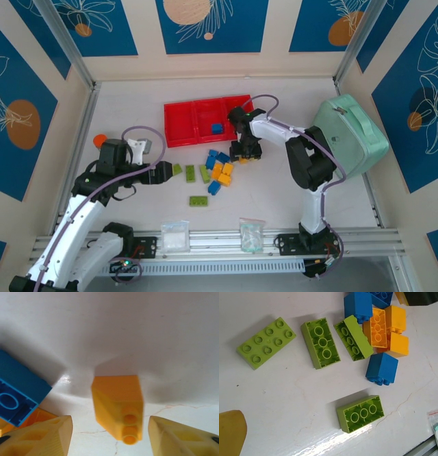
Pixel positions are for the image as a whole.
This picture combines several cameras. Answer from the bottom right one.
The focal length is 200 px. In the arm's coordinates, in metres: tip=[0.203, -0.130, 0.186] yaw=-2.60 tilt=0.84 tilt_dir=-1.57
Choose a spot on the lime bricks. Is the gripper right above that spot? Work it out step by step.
Lime bricks: pixel (321, 343)
Spot straight below the gripper: (274, 406)
Offset right in the image ≈ 0.053 m
Offset up in the image ≈ 0.080 m
Image right, in the arm's axes = (cos(yaw), sin(yaw)) = (cos(-2.60), sin(-2.60)) = (-0.857, -0.516)
Image up, in the arm's axes = (-sin(yaw), cos(yaw)) = (0.516, -0.857)
Move = offset right × image right + offset up × image up = 0.053 × (-0.857, -0.516) + 0.080 × (0.516, -0.857) = (-0.004, -0.096) m
New position = tip + move = (0.203, -0.130) + (-0.004, -0.096) = (0.199, -0.226) m
Length of the move = √((-0.004)² + (-0.096)²) = 0.096 m
Lined up (within 0.02 m)? 0.096 ≥ 0.02, so no
